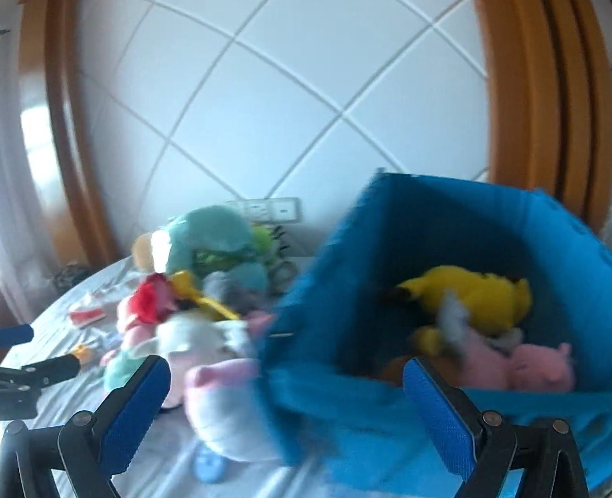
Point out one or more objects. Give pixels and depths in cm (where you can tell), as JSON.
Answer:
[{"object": "blue fabric bin", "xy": [569, 255]}, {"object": "yellow plush", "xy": [481, 296], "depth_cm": 43.2}, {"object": "tiled wall", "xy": [270, 98], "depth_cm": 76.9}, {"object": "pink plush", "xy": [531, 365]}]

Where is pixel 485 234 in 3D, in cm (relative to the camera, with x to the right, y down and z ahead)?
(41.8, -4.3, 56.5)

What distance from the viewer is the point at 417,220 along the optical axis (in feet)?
2.034

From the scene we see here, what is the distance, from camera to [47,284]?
3.616ft

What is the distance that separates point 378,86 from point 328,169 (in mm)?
301

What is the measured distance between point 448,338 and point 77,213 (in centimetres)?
137.1

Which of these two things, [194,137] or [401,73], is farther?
[194,137]

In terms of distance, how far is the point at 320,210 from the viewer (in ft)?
2.953

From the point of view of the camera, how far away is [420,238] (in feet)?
2.068

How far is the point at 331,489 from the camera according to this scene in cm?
28.3

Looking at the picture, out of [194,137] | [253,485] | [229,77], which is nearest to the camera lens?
[253,485]

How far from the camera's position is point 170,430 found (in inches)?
14.56

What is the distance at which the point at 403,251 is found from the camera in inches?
25.80

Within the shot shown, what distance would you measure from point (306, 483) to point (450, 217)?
0.593m

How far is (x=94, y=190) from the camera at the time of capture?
95.0cm

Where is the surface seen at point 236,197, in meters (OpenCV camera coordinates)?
(-0.232, -0.176, 0.932)

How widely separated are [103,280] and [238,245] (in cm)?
67.3

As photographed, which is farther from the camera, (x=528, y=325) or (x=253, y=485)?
(x=528, y=325)
